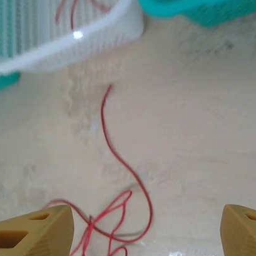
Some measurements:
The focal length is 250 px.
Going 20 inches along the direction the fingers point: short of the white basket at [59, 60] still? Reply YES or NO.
NO
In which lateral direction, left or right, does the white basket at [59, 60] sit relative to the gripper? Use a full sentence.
Measured against the claw, the white basket at [59, 60] lies left.
